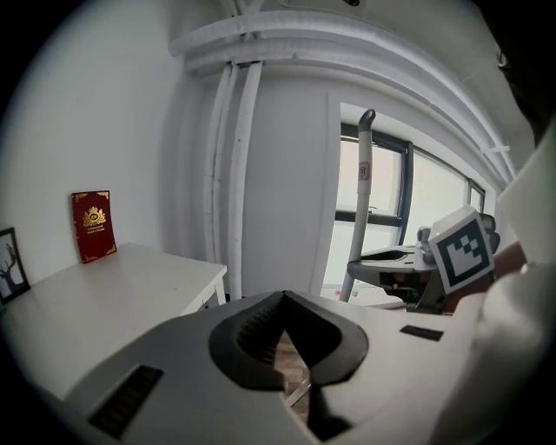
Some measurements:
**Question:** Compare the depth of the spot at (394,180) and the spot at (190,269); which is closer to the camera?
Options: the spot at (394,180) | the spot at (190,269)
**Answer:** the spot at (190,269)

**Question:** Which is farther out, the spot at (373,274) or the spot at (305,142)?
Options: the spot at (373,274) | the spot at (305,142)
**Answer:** the spot at (305,142)

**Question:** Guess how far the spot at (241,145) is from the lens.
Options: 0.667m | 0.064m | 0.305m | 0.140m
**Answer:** 0.667m

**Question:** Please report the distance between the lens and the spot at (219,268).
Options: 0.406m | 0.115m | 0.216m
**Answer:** 0.406m

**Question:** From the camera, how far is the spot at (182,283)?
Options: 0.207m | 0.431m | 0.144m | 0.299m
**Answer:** 0.299m

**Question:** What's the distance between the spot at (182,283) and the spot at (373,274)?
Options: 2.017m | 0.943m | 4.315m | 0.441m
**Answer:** 0.441m

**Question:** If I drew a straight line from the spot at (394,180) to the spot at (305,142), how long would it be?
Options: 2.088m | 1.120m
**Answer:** 1.120m

